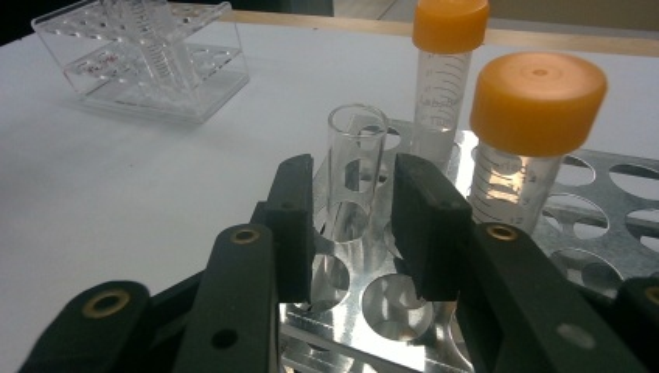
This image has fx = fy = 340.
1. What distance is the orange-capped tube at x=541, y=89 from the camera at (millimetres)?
56 mm
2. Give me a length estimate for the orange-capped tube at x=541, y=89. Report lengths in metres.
0.033 m
